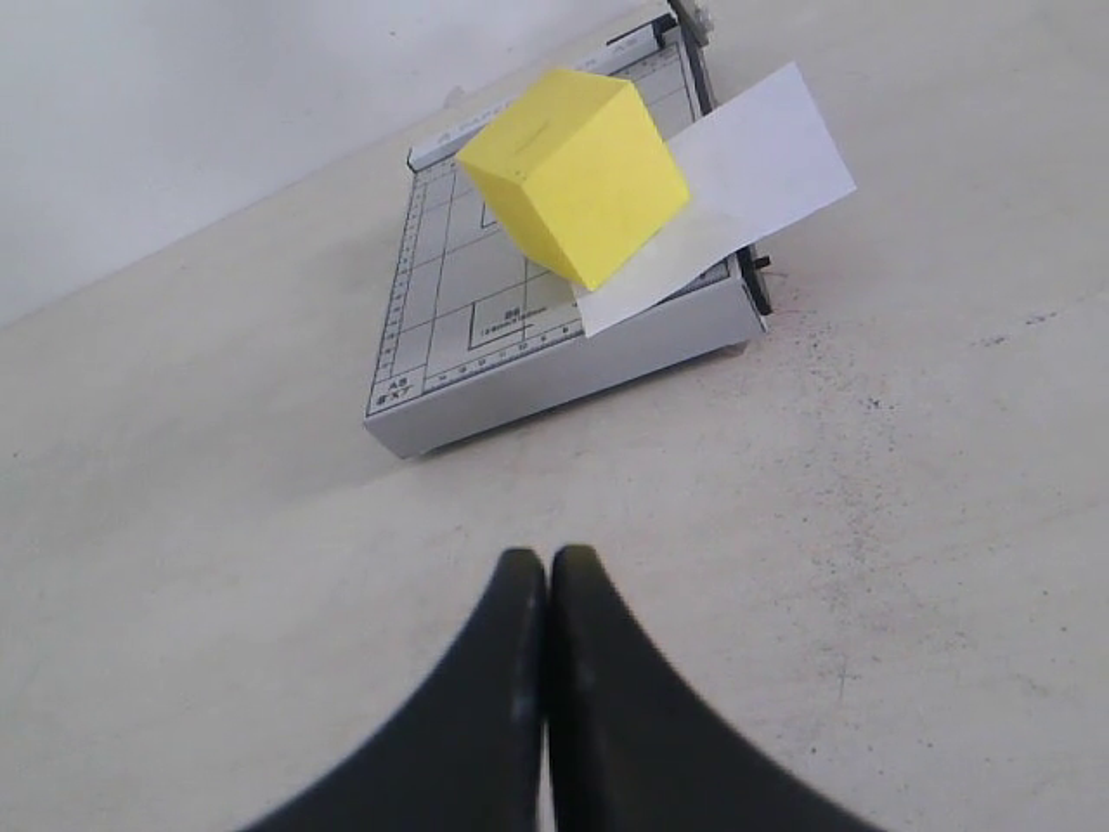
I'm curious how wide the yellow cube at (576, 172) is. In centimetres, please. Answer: approx. 8.0 cm
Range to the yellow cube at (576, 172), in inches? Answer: approx. 13.1 in
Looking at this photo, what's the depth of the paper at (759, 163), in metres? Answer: approx. 0.352 m
